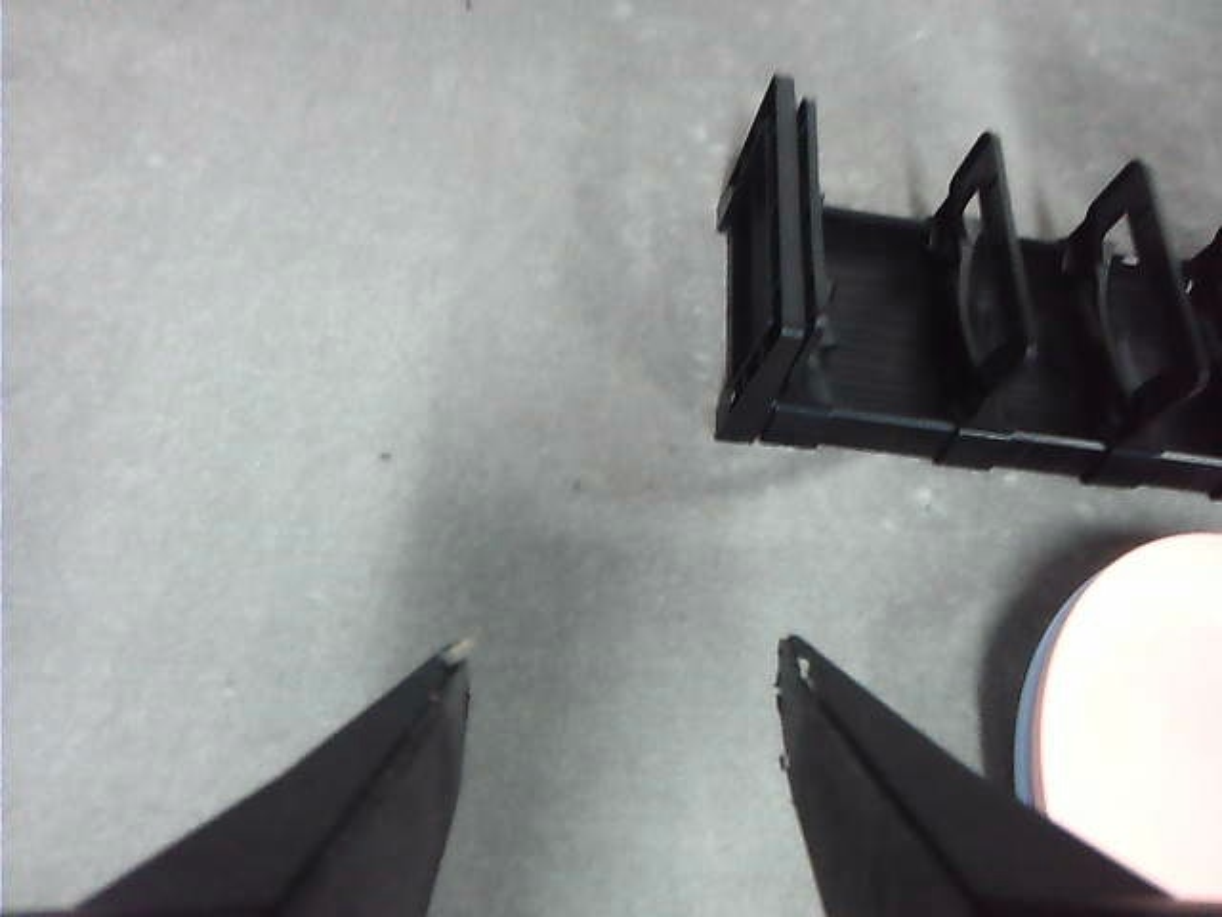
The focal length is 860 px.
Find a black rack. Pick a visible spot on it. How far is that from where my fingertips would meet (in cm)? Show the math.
Where the fingertips would meet: pixel (632, 668), depth: about 12.3 cm
Black rack: pixel (948, 339), depth: about 38.2 cm
Forward = object depth - fingertip depth = 38.2 - 12.3 = 25.9 cm
Right of the fingertips: about 14.0 cm
Down from the fingertips: about -8.3 cm
Total distance = sqrt(forward^2 + right^2 + down^2) = sqrt(25.9^2 + 14.0^2 + (-8.3)^2) = 30.6 cm
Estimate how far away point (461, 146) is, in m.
0.40
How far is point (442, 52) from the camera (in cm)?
41.7
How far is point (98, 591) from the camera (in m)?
0.29
